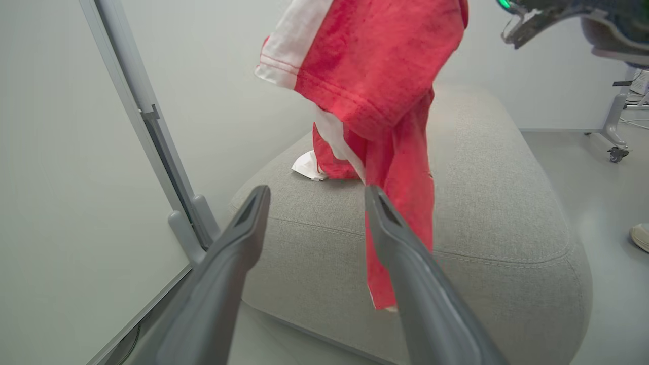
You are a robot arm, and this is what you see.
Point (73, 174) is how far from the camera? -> 17.2 inches
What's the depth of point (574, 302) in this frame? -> 9.7 inches
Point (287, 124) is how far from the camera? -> 42.2 inches
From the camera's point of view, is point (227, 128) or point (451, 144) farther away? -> point (227, 128)
